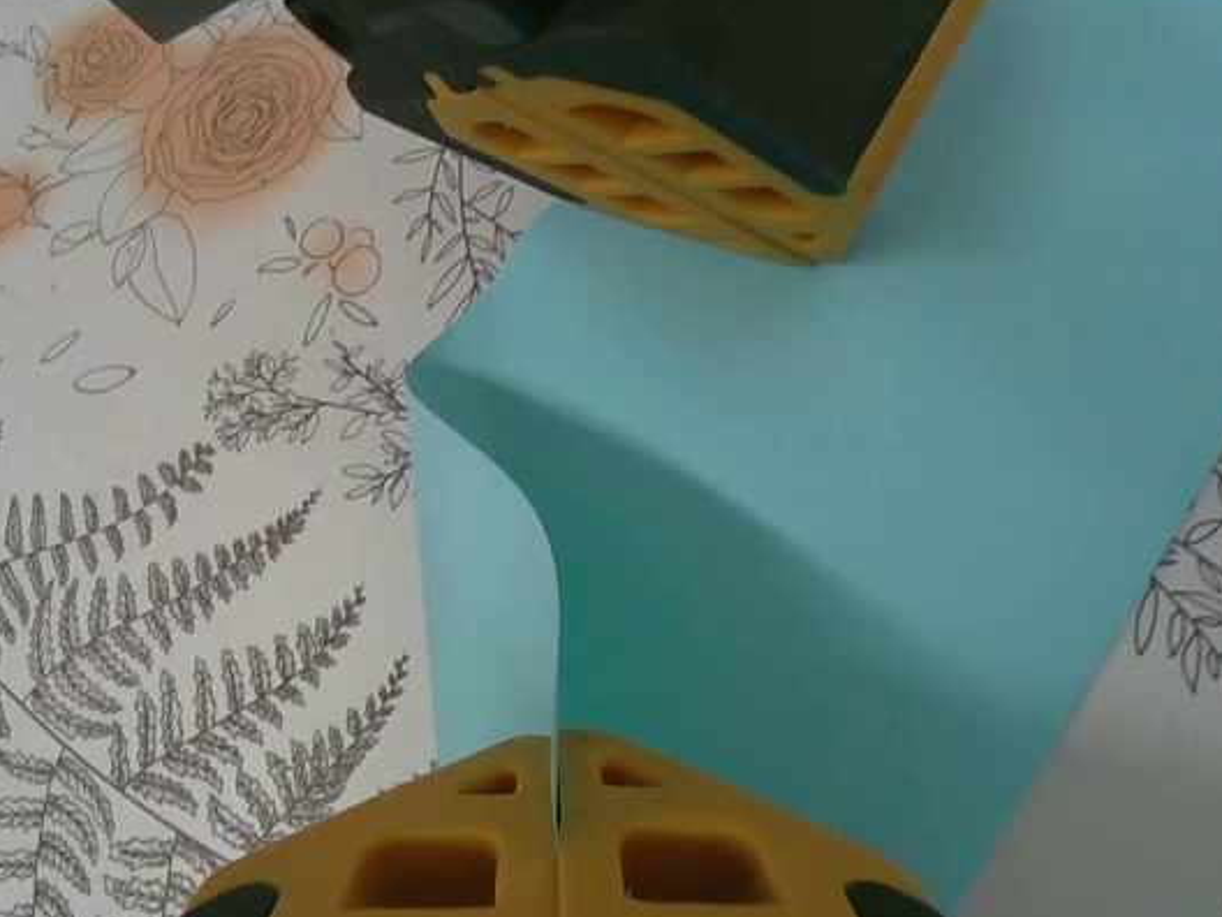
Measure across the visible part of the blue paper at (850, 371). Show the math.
Actual size ≈ 9.6 cm
Edge pixels: (563, 207), (1159, 548)
Apparent size = sqrt((1159 - 563)^2 + (548 - 207)^2) = 687 px
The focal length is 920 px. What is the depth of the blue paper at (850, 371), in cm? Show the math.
Distance = focal length * actual size / apparent size = 920 * 9.6 / 687 = 12.9 cm
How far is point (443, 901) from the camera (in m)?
0.07
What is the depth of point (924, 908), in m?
0.06
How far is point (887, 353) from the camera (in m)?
0.13
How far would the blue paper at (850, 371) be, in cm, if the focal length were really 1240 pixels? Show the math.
Distance = focal length * actual size / apparent size = 1240 * 9.6 / 687 = 17.3 cm
